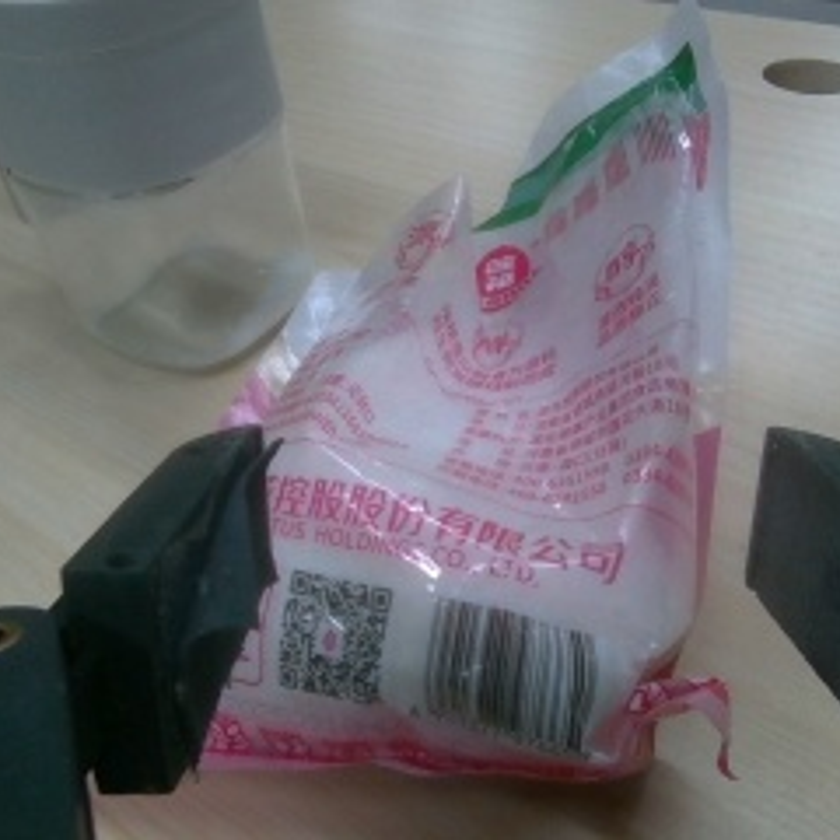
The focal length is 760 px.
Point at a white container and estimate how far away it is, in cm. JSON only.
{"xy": [124, 96], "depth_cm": 18.5}
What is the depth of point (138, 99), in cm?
18.7
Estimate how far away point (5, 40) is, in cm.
17.8
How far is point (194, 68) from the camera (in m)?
0.191
